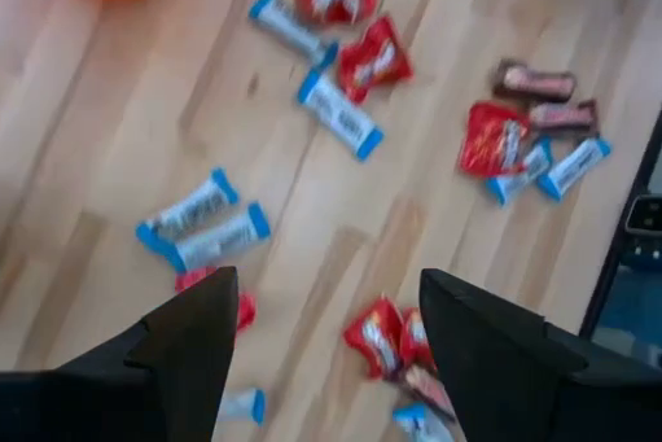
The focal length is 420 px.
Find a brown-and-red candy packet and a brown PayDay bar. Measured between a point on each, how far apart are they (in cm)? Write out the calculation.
Brown-and-red candy packet: at (373, 65), depth ≈ 39.6 cm
Brown PayDay bar: at (529, 84), depth ≈ 43.1 cm
Offset across the image ≈ 16.9 cm
Depth offset = 43.1 - 39.6 = 3.5 cm
Distance = √(offset across the image² + depth offset²) = √(16.9² + 3.5²) = 17.3 cm
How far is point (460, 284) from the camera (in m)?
0.10
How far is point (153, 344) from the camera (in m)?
0.07
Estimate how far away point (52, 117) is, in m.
0.35
